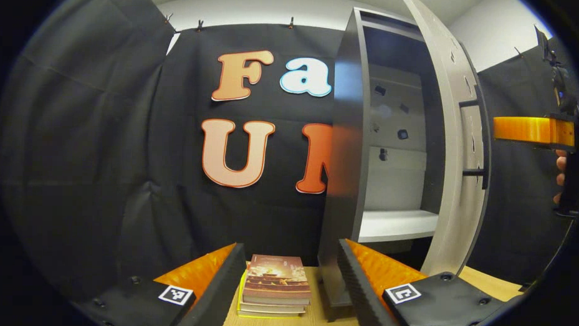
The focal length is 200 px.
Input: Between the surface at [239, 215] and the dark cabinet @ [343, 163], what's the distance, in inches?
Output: approx. 19.6 inches
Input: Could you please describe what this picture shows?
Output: A gripper faces an open grey cabinet and a stack of books on a table, with large decorative letters on a black cloth backdrop behind them.
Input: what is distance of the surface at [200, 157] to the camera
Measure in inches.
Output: approx. 30.0 inches
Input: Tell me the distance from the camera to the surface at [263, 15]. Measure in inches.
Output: approx. 36.0 inches
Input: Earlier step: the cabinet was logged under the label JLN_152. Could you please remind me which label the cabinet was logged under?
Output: The cabinet was logged under the label JLN_152.
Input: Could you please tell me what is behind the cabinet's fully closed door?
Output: The cabinet door is actually open.
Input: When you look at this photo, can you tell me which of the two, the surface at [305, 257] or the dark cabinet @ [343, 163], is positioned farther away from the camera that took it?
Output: the surface at [305, 257]
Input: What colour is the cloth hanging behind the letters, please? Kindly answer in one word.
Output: Black
